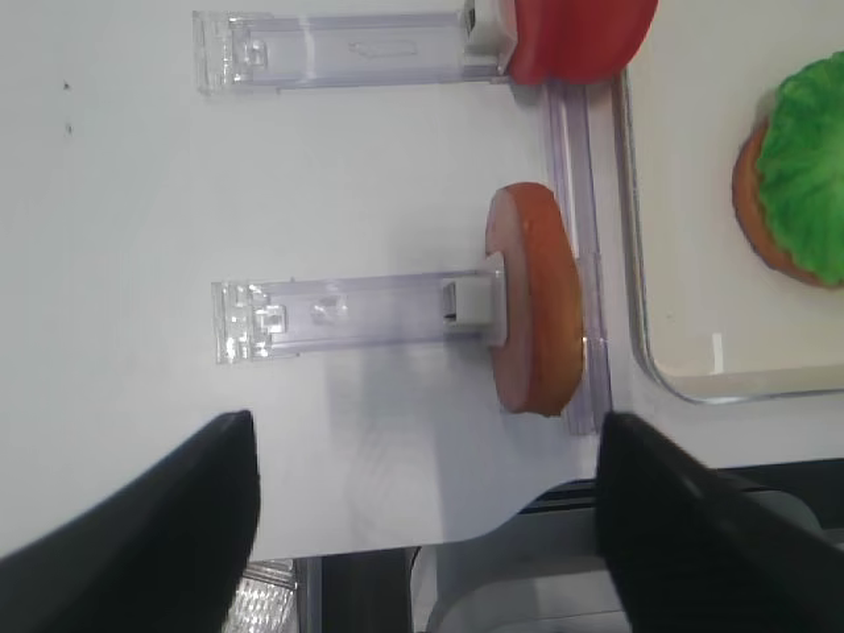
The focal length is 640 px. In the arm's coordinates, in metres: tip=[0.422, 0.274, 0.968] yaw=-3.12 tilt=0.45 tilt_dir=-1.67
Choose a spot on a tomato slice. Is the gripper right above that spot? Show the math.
Tomato slice: pixel (572, 40)
Where the gripper would land: (400, 373)
Gap right in the image ≈ 0.070 m
Gap up in the image ≈ 0.140 m
Image right, in the arm's axes = (cos(yaw), sin(yaw)) = (cos(-3.12), sin(-3.12)) = (-1.000, -0.022)
Image up, in the arm's axes = (-sin(yaw), cos(yaw)) = (0.022, -1.000)
Move = gap right × image right + gap up × image up = 0.070 × (-1.000, -0.022) + 0.140 × (0.022, -1.000) = (-0.067, -0.142) m
New position = tip + move = (0.422, 0.274) + (-0.067, -0.142) = (0.355, 0.132) m
Distance to move = √((-0.067)² + (-0.142)²) = 0.157 m
Lined up (within 0.02 m)? 0.157 ≥ 0.02, so no
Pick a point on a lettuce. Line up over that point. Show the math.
Lettuce: pixel (801, 158)
Where the gripper would land: (400, 373)
Gap right in the image ≈ 0.192 m
Gap up in the image ≈ 0.102 m
Image right, in the arm's axes = (cos(yaw), sin(yaw)) = (cos(-3.12), sin(-3.12)) = (-1.000, -0.022)
Image up, in the arm's axes = (-sin(yaw), cos(yaw)) = (0.022, -1.000)
Move = gap right × image right + gap up × image up = 0.192 × (-1.000, -0.022) + 0.102 × (0.022, -1.000) = (-0.190, -0.106) m
New position = tip + move = (0.422, 0.274) + (-0.190, -0.106) = (0.232, 0.168) m
Distance to move = √((-0.190)² + (-0.106)²) = 0.218 m
Already lined up (within 0.02 m)? 0.218 ≥ 0.02, so no
